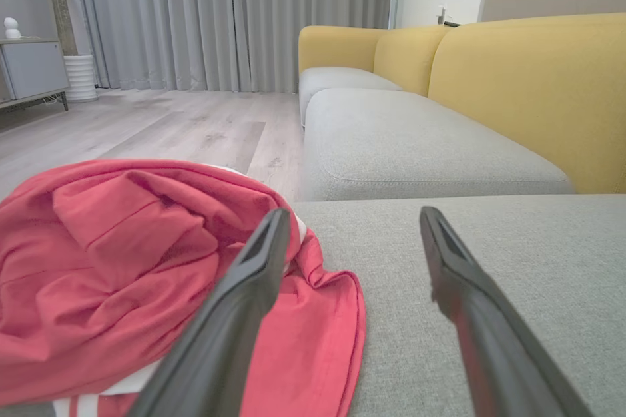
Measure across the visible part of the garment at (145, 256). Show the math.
Actual size ≈ 12.3 cm
Opposite edges: (145, 160), (145, 366)
Size in the image = 366 − 160 = 206 px
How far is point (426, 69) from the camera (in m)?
1.64
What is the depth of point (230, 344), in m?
0.06
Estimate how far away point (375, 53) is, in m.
2.57
